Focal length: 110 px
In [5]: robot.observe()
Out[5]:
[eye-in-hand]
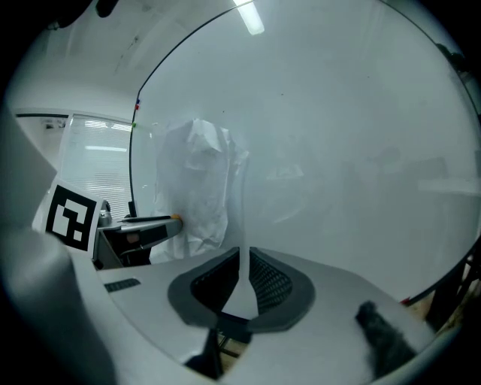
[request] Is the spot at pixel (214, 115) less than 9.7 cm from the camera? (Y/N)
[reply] N
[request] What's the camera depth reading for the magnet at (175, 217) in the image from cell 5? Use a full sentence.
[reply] The magnet at (175, 217) in the image from cell 5 appears at a camera distance of 18.6 cm.
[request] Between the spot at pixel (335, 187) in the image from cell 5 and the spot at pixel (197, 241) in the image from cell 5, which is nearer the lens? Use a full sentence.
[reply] Weighing the spot at pixel (197, 241) in the image from cell 5 against the spot at pixel (335, 187) in the image from cell 5 for camera distance, the nearer is the spot at pixel (335, 187) in the image from cell 5.
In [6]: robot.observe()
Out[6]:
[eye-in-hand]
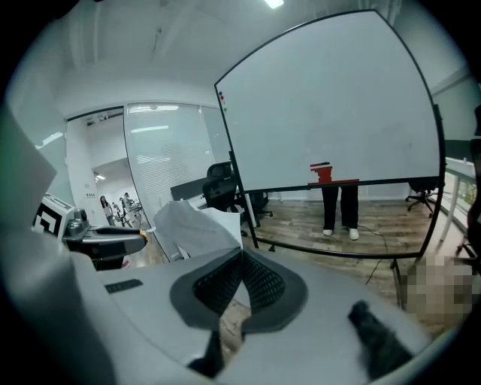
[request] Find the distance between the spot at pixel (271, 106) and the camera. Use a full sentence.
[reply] From the viewpoint of this photo, the spot at pixel (271, 106) is 52.2 cm away.
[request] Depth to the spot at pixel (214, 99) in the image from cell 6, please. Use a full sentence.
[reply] Relative to the camera, the spot at pixel (214, 99) in the image from cell 6 sits at a depth of 204.6 cm.
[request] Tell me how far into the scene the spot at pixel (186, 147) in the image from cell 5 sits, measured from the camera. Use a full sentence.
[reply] The depth of the spot at pixel (186, 147) in the image from cell 5 is 16.1 cm.
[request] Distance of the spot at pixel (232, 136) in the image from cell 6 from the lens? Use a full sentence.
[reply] From where the picture was taken, the spot at pixel (232, 136) in the image from cell 6 is about 76.1 cm away.
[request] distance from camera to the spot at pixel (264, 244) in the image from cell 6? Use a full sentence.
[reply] From where the picture was taken, the spot at pixel (264, 244) in the image from cell 6 is about 133.3 cm away.
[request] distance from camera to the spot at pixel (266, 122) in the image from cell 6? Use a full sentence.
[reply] From the lens, the spot at pixel (266, 122) in the image from cell 6 is about 57.1 cm away.
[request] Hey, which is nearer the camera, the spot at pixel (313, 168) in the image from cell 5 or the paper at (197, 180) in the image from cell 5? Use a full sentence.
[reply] Between the spot at pixel (313, 168) in the image from cell 5 and the paper at (197, 180) in the image from cell 5, the lens is nearest to the spot at pixel (313, 168) in the image from cell 5.
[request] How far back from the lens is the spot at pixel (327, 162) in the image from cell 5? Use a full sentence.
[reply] Relative to the camera, the spot at pixel (327, 162) in the image from cell 5 sits at a depth of 9.1 cm.
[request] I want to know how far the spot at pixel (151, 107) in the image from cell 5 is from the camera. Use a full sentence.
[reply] Looking through the camera, the spot at pixel (151, 107) in the image from cell 5 is about 24.7 cm away.
